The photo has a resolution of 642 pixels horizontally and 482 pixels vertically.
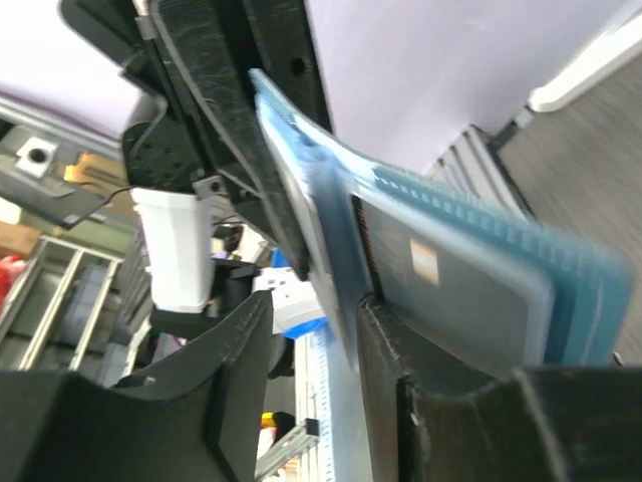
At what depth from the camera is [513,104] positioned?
0.67 metres

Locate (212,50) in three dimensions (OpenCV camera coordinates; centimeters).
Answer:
(-4.2, -7.4, 16.9)

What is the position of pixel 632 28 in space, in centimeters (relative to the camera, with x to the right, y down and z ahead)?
(33.4, -22.7, 46.3)

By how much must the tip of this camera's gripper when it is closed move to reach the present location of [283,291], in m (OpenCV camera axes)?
(-0.037, 0.034, 0.315)

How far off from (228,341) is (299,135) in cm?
6.4

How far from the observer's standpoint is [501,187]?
0.59 metres

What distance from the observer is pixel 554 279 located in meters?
0.08

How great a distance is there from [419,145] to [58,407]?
0.73 metres

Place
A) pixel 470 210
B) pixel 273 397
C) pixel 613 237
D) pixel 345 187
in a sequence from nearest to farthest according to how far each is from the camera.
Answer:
pixel 470 210 → pixel 345 187 → pixel 613 237 → pixel 273 397

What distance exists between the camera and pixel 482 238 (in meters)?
0.09

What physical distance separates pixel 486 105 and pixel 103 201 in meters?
0.66

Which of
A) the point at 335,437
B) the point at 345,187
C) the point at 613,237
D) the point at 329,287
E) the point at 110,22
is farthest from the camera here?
the point at 335,437

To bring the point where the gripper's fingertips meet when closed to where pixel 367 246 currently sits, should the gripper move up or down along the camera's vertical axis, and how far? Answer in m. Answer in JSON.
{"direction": "up", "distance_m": 0.018}

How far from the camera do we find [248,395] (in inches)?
3.99

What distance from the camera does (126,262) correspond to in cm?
89.4

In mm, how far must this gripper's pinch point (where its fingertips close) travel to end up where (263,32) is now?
106

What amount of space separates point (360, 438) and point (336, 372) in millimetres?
147

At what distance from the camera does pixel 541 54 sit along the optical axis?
0.62m

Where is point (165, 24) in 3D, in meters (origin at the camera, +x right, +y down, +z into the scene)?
(-0.059, -0.082, 0.165)

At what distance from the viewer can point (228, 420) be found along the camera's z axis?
0.263 feet

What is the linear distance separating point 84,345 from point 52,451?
163.14 inches

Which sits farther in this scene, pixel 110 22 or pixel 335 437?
pixel 335 437

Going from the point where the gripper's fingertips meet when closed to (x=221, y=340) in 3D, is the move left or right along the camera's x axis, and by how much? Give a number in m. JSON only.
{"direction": "left", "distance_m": 0.019}

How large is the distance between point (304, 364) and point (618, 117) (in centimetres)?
69.1

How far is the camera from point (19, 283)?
11.527 ft

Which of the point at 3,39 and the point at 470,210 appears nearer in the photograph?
the point at 470,210

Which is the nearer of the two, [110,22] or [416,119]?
[110,22]
